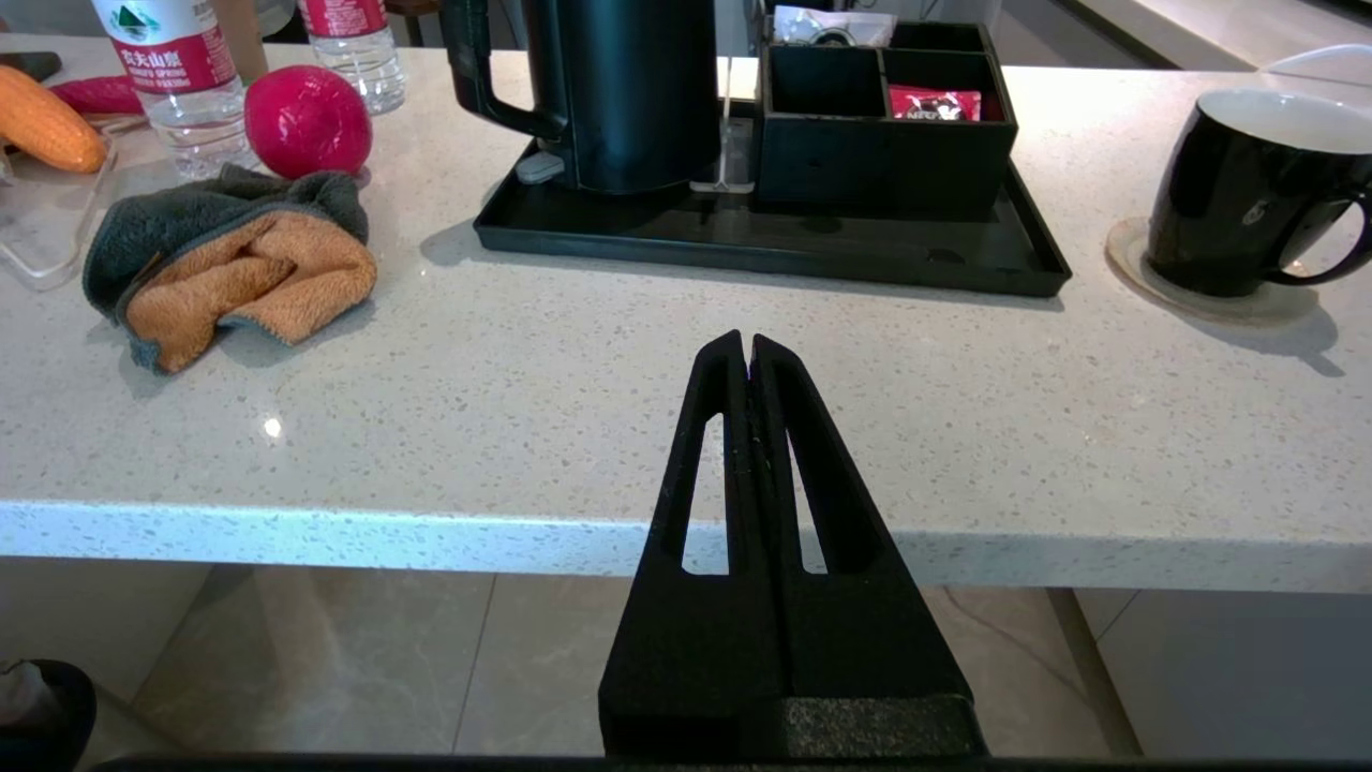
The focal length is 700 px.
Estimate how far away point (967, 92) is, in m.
0.50
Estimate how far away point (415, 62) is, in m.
0.68
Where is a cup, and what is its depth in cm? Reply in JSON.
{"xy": [1242, 204], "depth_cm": 37.2}
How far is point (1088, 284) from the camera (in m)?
0.43
